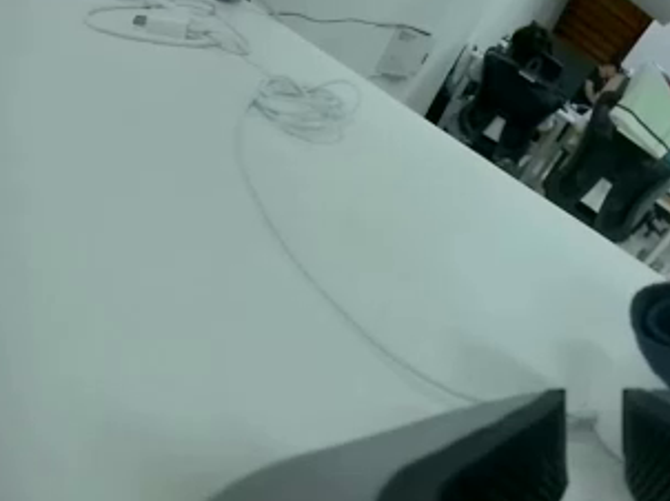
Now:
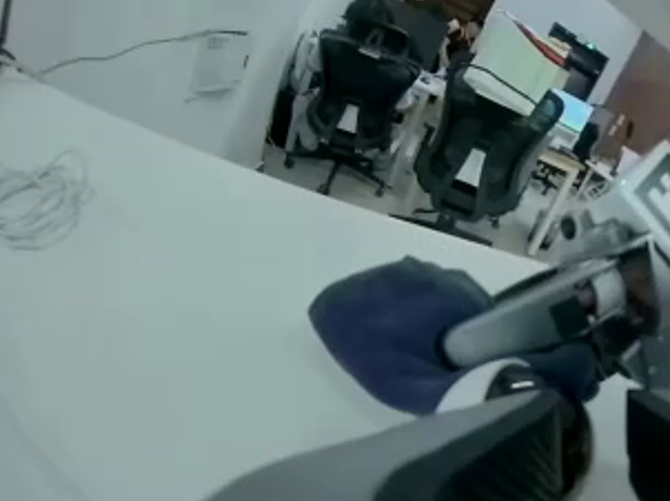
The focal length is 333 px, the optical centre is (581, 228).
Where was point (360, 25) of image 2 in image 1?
[523, 50]
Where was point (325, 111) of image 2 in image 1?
[475, 117]
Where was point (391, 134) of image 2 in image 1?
[527, 149]
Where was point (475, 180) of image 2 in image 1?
[597, 207]
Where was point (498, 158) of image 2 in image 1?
[620, 192]
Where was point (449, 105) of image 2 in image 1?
[588, 136]
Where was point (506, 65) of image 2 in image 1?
[649, 110]
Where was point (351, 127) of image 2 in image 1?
[495, 136]
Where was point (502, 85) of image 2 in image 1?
[642, 127]
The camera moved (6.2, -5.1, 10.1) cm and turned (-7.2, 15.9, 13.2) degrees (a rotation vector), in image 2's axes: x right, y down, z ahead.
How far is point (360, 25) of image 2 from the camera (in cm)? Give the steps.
In image 1: (523, 50)
Lens distortion: too large to triangulate
Depth ≈ 119.1 cm
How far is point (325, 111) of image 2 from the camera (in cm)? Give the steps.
In image 1: (475, 117)
Lens distortion: too large to triangulate
Depth ≈ 142.9 cm
